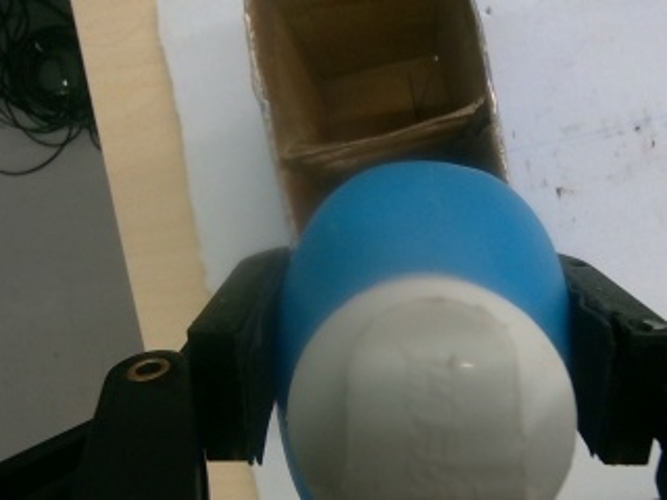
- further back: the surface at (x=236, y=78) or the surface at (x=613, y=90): The surface at (x=236, y=78)
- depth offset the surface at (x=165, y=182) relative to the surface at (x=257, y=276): 34 cm
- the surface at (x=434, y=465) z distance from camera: 6 cm
